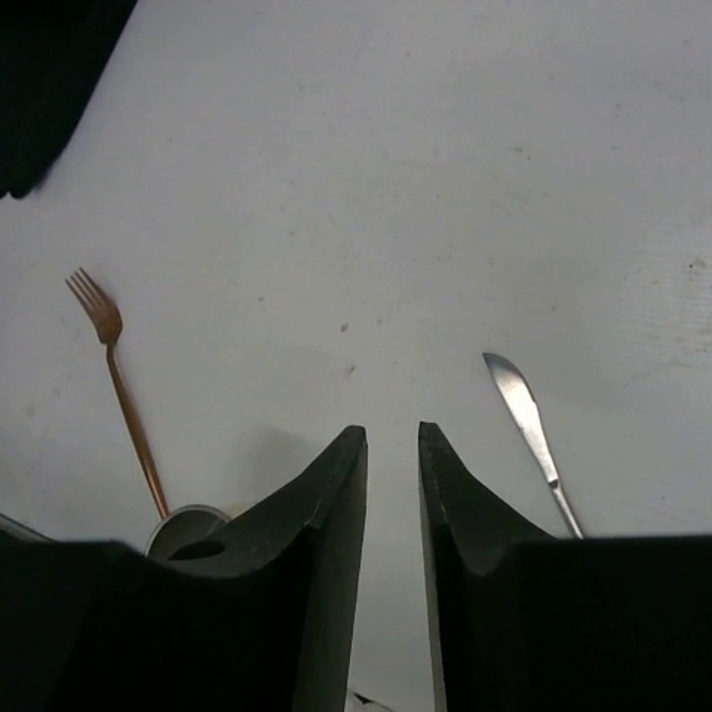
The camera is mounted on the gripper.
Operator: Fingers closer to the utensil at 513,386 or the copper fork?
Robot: utensil
